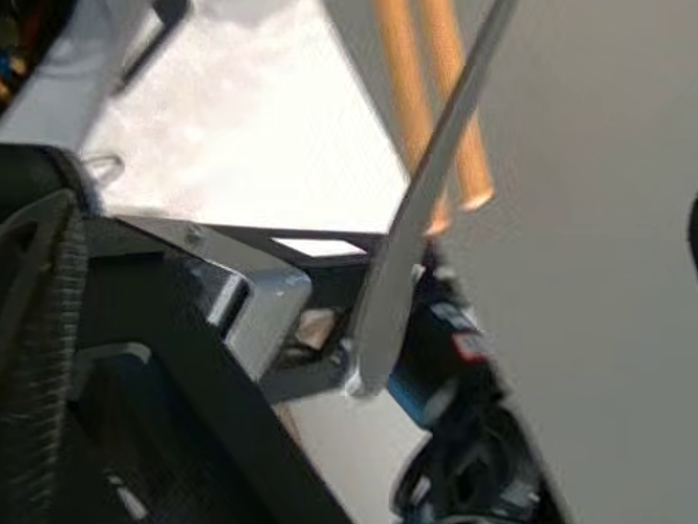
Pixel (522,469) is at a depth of 63 centimeters.
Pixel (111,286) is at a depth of 45 centimeters.
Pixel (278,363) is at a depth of 63 centimeters.
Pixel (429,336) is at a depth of 67 centimeters.
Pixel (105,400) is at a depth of 46 centimeters.
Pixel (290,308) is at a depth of 57 centimeters.
